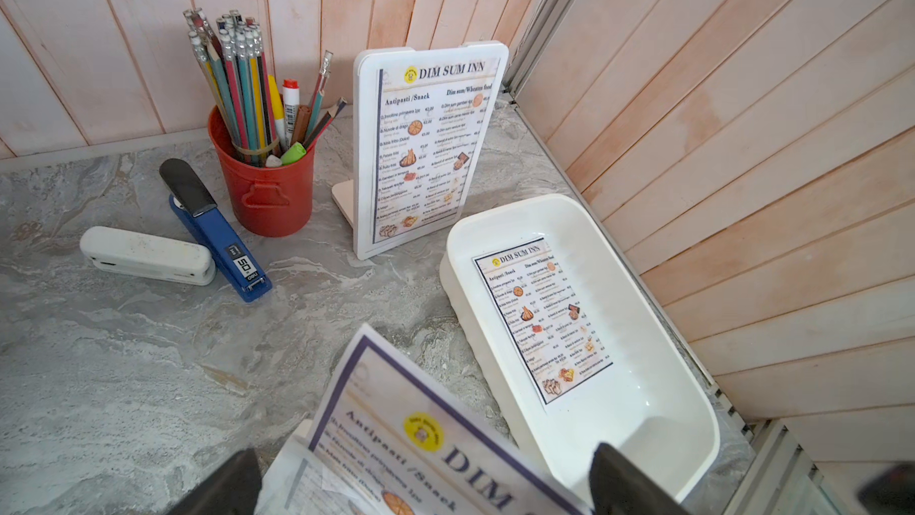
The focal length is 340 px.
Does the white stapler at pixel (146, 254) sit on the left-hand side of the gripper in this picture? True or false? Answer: true
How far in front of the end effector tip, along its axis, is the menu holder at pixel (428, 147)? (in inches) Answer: 12.0 inches
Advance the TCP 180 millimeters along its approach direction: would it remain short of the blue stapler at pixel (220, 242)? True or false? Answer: true
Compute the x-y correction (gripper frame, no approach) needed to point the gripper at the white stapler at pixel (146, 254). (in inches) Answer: left by 10.0 inches / down by 1.7 inches
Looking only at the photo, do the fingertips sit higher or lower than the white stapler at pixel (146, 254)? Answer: lower
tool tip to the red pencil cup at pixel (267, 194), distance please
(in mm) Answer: 302 millimeters
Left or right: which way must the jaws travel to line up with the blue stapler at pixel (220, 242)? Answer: left
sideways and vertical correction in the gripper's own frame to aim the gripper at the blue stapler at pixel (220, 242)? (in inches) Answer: left by 7.8 inches / down by 1.6 inches
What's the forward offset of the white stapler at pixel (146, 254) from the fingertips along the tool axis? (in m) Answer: 0.223 meters
